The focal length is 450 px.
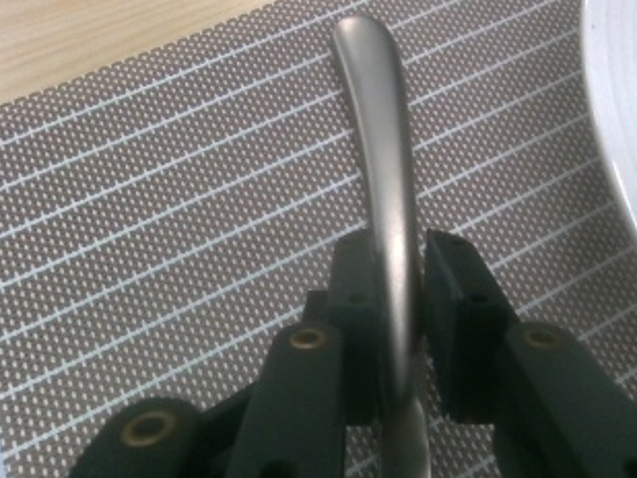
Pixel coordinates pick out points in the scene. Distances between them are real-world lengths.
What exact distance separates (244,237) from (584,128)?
3.84 inches

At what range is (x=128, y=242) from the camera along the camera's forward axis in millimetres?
116

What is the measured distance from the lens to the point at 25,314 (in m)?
0.112

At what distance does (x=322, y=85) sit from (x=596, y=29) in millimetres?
68

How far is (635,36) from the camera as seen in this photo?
0.292ft

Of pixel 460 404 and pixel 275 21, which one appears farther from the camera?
pixel 275 21

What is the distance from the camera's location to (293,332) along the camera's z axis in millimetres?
71

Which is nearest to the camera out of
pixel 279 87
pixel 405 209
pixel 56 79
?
pixel 405 209

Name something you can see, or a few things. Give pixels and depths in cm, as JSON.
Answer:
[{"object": "slim grey metal utensil handle", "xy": [388, 190], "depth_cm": 9.8}]

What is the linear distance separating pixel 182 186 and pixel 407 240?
6.1 centimetres

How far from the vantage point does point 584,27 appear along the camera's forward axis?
87 millimetres

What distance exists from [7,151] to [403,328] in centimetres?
11.2

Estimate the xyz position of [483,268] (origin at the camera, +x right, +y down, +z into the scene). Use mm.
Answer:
(30, 5, 80)

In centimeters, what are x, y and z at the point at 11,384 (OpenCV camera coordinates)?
(-7.0, 3.3, 10.8)

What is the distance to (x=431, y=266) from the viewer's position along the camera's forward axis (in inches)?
3.46

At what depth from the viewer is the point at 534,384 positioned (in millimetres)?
57

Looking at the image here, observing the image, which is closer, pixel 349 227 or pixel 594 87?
pixel 594 87

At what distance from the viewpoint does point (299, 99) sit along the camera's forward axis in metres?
0.125
